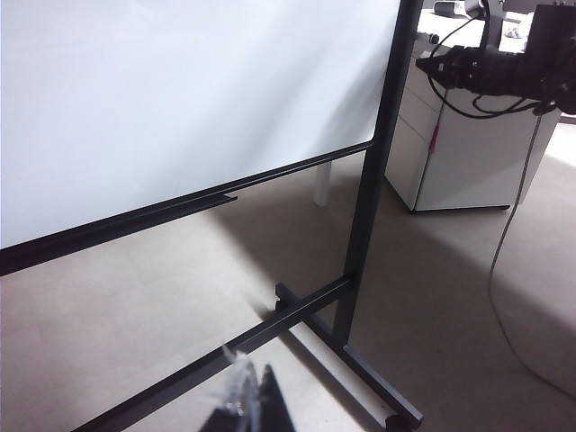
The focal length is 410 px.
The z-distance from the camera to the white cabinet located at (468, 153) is 1.669 meters.
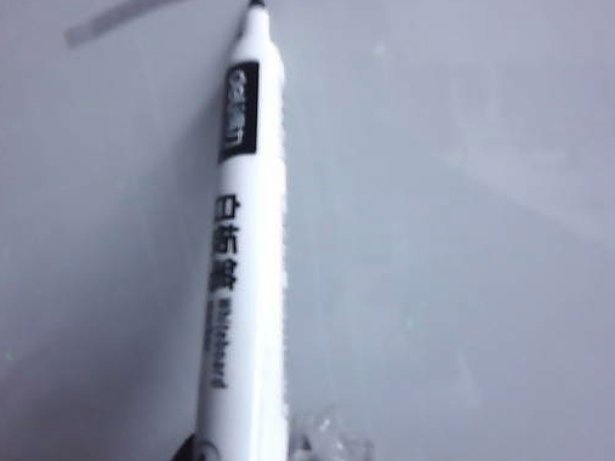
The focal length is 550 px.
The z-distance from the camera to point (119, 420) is 0.181 meters.
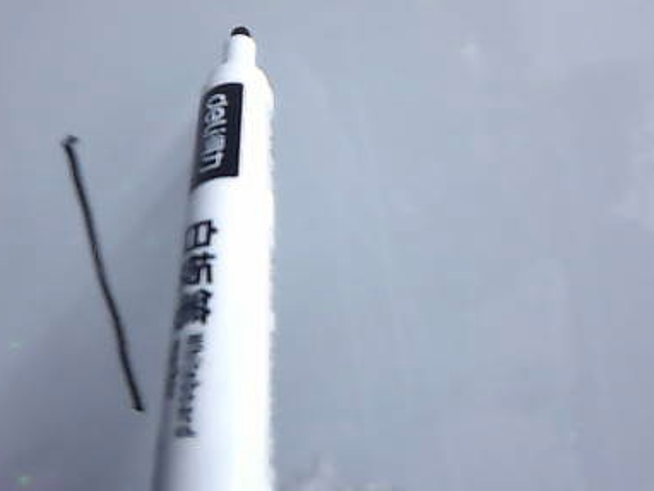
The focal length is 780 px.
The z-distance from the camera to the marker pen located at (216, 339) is 0.103 meters.
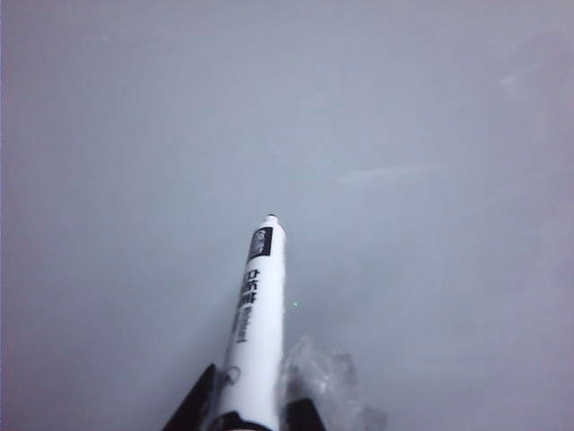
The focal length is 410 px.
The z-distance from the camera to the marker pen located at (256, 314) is 0.114 meters.
